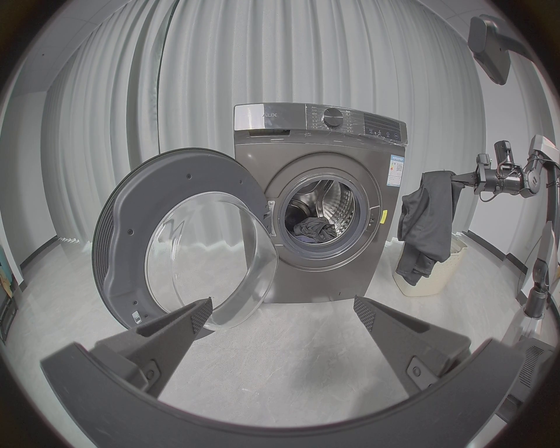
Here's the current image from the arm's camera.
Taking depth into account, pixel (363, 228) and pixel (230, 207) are 49.7 cm apart.
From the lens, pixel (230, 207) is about 33.7 cm away.
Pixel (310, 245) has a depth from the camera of 65.5 cm.
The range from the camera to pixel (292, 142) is 42.3 cm.
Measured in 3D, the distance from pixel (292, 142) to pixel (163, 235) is 41.1 cm.
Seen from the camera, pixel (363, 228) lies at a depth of 55.1 cm.
